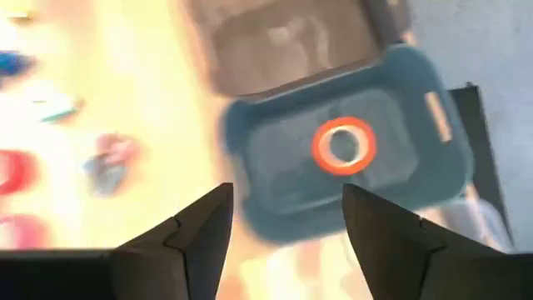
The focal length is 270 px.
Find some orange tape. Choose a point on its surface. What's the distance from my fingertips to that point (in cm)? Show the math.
Where the fingertips would meet: pixel (291, 195), depth ≈ 10.9 cm
Orange tape: pixel (341, 167), depth ≈ 29.9 cm
Forward = object depth − fingertip depth = 29.9 − 10.9 = 19.0 cm
Right of the fingertips ≈ 7.4 cm
Down from the fingertips ≈ 0.2 cm
Total distance = √(forward² + right² + down²) = √(19.0² + 7.4² + 0.2²) = 20.4 cm
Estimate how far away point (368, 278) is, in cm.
8.6
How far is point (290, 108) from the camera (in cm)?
32.6
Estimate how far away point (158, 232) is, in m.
0.065
